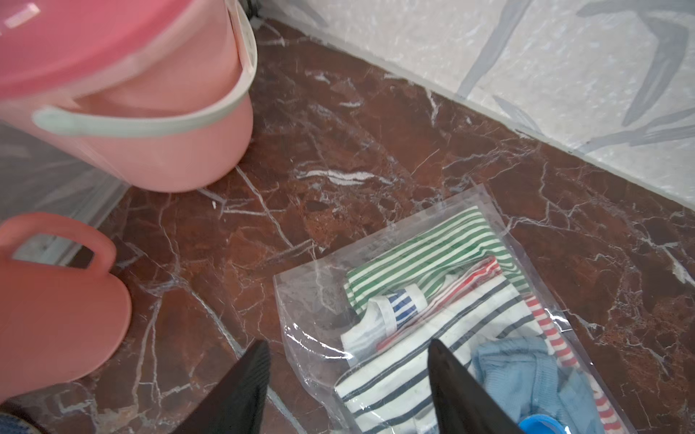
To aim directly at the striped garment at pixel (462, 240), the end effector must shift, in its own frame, down.
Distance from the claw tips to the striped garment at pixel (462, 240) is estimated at 23.2 cm.
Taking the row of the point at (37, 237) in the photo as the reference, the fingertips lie below it.
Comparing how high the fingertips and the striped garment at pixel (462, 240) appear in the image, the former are lower.
